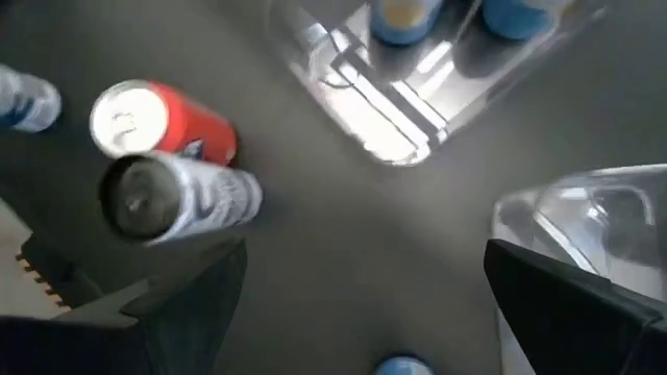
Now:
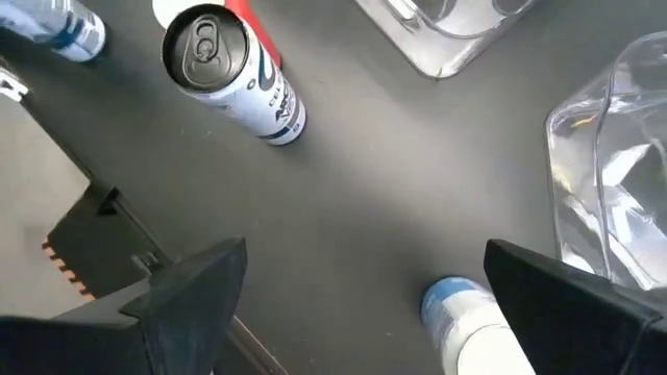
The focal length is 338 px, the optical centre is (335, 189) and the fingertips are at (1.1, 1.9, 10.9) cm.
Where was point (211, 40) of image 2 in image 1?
[144, 189]
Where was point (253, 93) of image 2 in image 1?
[193, 226]
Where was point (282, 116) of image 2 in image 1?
[232, 216]
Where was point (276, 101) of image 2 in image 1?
[220, 215]
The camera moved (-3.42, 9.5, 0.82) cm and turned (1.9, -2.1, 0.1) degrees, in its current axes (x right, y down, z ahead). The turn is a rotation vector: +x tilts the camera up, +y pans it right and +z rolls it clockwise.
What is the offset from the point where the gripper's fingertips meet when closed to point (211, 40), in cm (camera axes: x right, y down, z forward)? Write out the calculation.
In image 1: (144, 189)
Lens distortion: small
Corrected for the turn = (144, 189) rotated by (-1.9, 2.1, -0.1) degrees = (160, 200)
Parallax in y = 200 - 40 = 160 px
Pixels from centre = 200 - 189 = 11 px
Depth = (focal length × move down - pixels from centre × move ahead) / parallax = (338 × 9.5 - 11 × 0.82) / 160 = (3211 - 9.02) / 160 = 3201.98 / 160 = 20.0 cm
Right of the camera = (x - centre x) × depth / focal length = (211 - 335) × 20.0 / 338 = -7.3 cm
Down from the camera = (y - centre y) × depth / focal length = (40 - 189) × 20.0 / 338 = -8.8 cm
From the fingertips = (right, down, depth) - fingertips = (-7.3, -8.8, 20.0) - (1.1, 1.9, 10.9) = (-8.4, -10.7, 9.1) cm
If I closed now, would that point be between the fingertips? no
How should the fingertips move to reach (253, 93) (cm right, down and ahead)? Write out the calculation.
In image 1: (193, 226)
Lens distortion: small
Corrected for the turn = (193, 226) rotated by (-1.9, 2.1, -0.1) degrees = (207, 237)
Parallax in y = 237 - 93 = 144 px
Pixels from centre = 237 - 189 = 48 px
Depth = (focal length × move down - pixels from centre × move ahead) / parallax = (338 × 9.5 - 48 × 0.82) / 144 = (3211 - 39.36) / 144 = 3171.64 / 144 = 22.0 cm
Right of the camera = (x - centre x) × depth / focal length = (253 - 335) × 22.0 / 338 = -5.3 cm
Down from the camera = (y - centre y) × depth / focal length = (93 - 189) × 22.0 / 338 = -6.2 cm
From the fingertips = (right, down, depth) - fingertips = (-5.3, -6.2, 22.0) - (1.1, 1.9, 10.9) = (-6.4, -8.1, 11.1) cm
If I closed now, would that point be between the fingertips? no
